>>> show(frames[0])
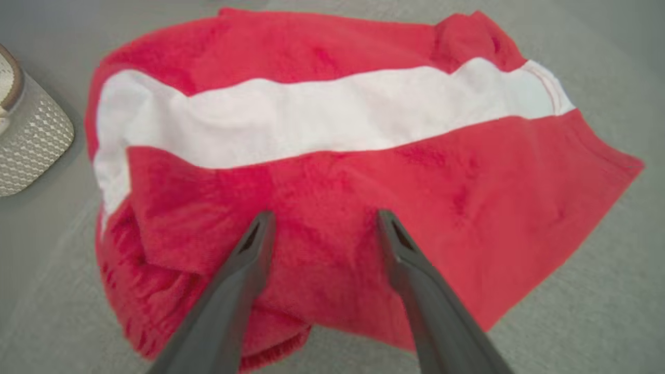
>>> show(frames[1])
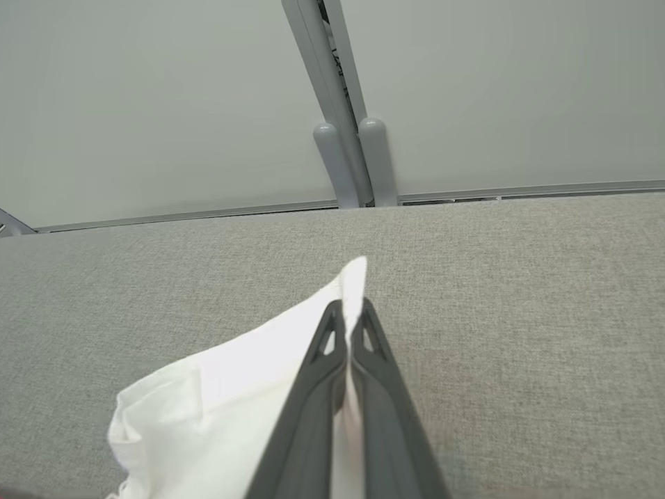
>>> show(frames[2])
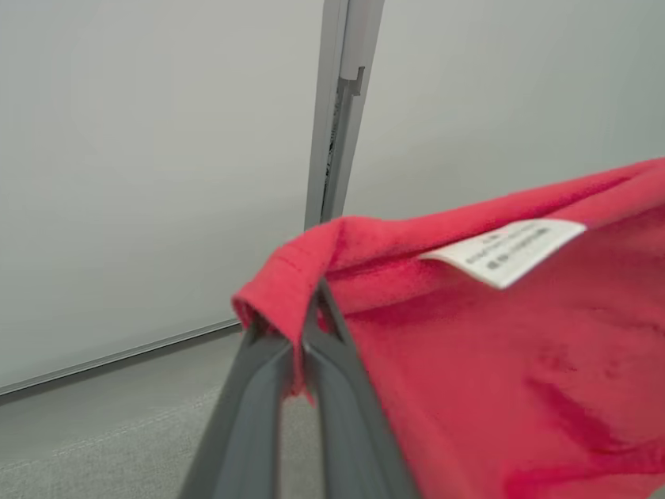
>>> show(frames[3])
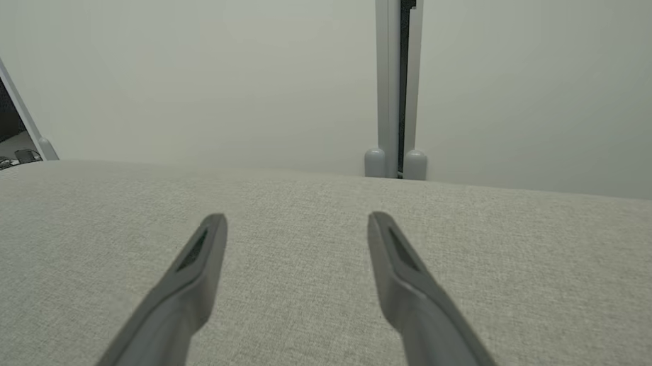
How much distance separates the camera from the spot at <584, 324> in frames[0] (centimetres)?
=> 14.5 centimeters
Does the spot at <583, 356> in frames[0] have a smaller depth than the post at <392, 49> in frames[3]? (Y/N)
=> Y
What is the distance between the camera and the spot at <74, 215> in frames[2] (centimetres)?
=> 39.2 centimeters
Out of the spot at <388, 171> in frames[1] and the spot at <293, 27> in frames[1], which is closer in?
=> the spot at <293, 27> in frames[1]
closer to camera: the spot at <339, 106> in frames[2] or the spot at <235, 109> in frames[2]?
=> the spot at <235, 109> in frames[2]
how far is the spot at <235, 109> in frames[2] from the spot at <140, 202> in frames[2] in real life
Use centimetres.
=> 14.8 centimeters
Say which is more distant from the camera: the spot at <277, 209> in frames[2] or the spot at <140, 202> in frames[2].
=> the spot at <277, 209> in frames[2]
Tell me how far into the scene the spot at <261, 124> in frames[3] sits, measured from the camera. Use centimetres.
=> 67.8 centimeters
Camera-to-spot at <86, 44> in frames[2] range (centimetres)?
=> 30.9 centimeters
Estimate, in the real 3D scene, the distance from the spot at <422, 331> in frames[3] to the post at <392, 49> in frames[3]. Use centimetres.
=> 54.4 centimeters
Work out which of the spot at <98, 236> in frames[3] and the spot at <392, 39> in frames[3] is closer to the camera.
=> the spot at <98, 236> in frames[3]
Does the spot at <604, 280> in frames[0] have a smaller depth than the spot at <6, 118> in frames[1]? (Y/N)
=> Y
